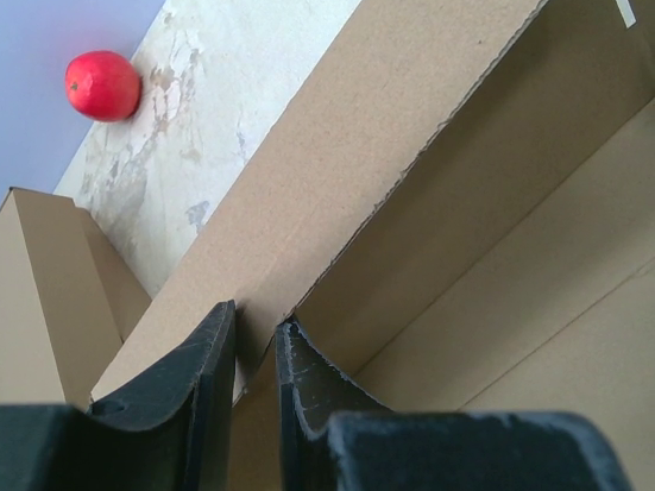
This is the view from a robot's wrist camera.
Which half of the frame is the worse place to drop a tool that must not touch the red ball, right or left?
Left

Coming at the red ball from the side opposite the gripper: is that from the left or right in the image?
Left

